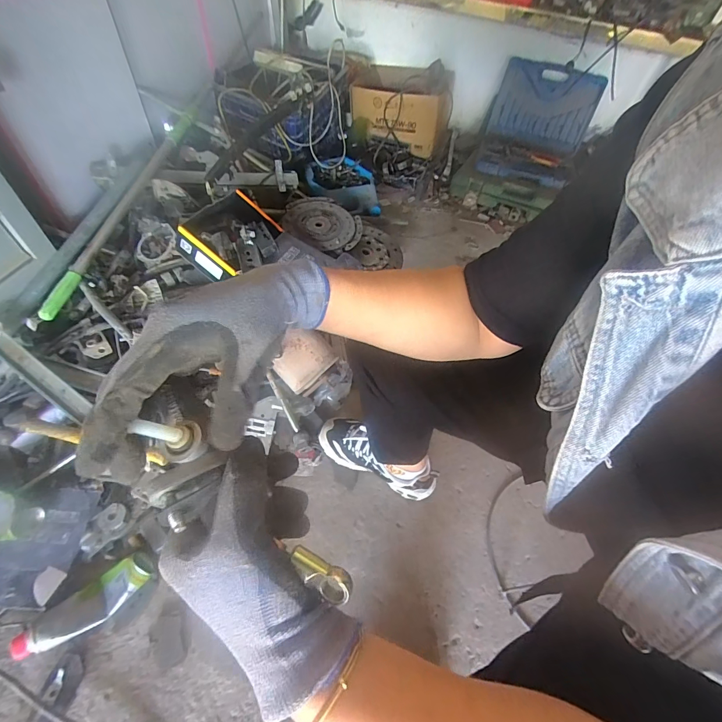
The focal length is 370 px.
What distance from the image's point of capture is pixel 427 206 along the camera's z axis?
1.429m

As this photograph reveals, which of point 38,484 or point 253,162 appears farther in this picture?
point 253,162

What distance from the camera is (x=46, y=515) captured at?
651mm

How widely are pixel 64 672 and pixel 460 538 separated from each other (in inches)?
27.76

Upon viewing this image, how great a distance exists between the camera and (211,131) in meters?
1.153

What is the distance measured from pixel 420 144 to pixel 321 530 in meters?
1.489

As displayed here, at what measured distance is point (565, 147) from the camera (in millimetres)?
1516

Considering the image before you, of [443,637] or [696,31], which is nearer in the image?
[443,637]

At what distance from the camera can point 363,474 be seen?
0.806 metres

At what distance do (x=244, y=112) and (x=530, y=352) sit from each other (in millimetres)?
1323

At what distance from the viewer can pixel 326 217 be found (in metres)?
1.091

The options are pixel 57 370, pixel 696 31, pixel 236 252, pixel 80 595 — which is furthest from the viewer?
pixel 696 31

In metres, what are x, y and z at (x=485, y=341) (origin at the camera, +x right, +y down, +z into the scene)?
(0.124, -0.019, 0.368)

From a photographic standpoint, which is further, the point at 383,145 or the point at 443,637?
the point at 383,145

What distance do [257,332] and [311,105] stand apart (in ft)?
4.206

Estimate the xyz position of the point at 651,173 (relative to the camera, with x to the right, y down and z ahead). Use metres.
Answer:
(0.151, -0.098, 0.193)

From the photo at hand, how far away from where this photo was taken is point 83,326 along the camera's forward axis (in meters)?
0.831

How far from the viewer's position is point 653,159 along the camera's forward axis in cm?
19.2

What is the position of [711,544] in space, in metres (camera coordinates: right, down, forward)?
(0.151, 0.079, 0.160)

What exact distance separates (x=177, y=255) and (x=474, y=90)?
142.0 centimetres

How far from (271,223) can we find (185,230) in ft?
0.765

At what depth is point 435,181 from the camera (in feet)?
4.822

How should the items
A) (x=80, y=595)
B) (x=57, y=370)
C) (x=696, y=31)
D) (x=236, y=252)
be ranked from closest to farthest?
1. (x=80, y=595)
2. (x=57, y=370)
3. (x=236, y=252)
4. (x=696, y=31)
